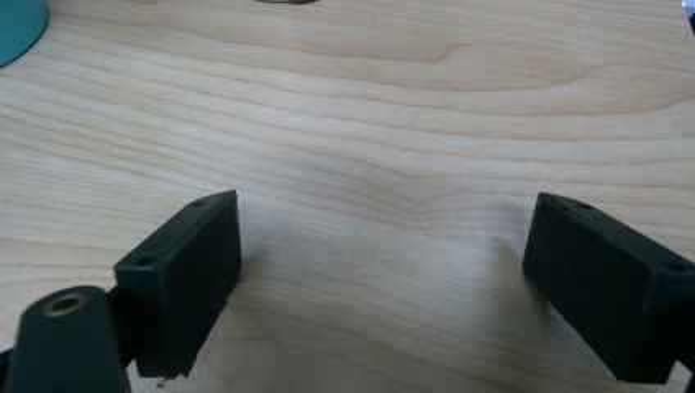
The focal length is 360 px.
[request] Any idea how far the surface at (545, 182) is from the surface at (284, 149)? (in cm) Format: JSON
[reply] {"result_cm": 8.4}
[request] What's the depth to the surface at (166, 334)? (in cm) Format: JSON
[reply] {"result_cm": 6.0}
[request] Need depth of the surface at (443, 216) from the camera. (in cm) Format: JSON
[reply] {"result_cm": 10.7}
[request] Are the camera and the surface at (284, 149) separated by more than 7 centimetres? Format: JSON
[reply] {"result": true}
